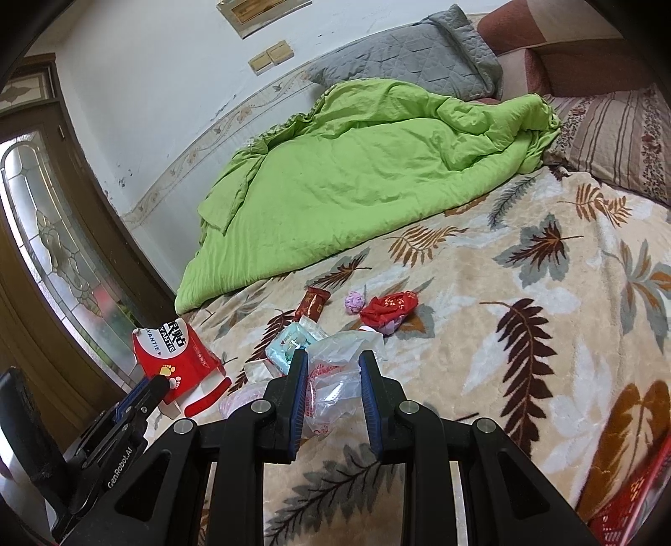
(1) Locate a crumpled red wrapper with one point.
Solution: 390,308
(2) please estimate depth for the dark red snack wrapper at 312,302
Round it.
Solution: 16 in
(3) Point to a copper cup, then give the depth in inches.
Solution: Not in the image
(4) Locate a small pink ball with one point.
Solution: 354,302
